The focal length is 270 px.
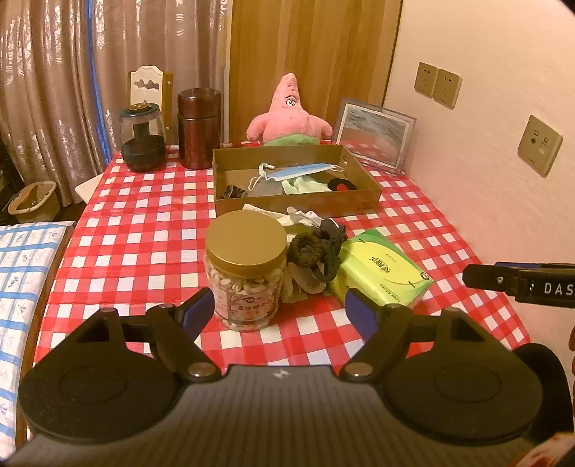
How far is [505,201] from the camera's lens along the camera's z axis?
1.325ft

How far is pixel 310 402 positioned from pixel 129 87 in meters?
1.511

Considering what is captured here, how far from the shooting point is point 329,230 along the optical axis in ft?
1.124

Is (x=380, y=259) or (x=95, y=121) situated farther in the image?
(x=95, y=121)

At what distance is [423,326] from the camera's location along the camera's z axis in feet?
0.268

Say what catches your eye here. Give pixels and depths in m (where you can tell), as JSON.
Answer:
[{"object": "checkered plastic desk", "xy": [144, 222], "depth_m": 0.487}, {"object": "shallow cardboard tray", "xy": [298, 200]}, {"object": "fuzzy brown scrunchie", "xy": [306, 249], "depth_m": 0.350}]

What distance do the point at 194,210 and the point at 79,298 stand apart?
0.289 m

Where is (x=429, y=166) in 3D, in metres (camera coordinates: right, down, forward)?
(0.400, -0.164, 0.630)

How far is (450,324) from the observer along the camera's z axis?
2.89 inches

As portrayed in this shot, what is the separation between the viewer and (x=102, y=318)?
76 mm

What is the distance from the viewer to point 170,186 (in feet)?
1.919

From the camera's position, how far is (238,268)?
0.269m

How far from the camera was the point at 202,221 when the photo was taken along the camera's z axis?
51.0cm

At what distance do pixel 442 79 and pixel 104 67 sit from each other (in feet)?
5.406

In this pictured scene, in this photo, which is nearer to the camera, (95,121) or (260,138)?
(260,138)

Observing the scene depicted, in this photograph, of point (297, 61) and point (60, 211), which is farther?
point (60, 211)

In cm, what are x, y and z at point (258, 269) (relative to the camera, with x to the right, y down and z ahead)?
(-2.3, 4.3, 27.5)

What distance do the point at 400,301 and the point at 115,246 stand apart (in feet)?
1.551
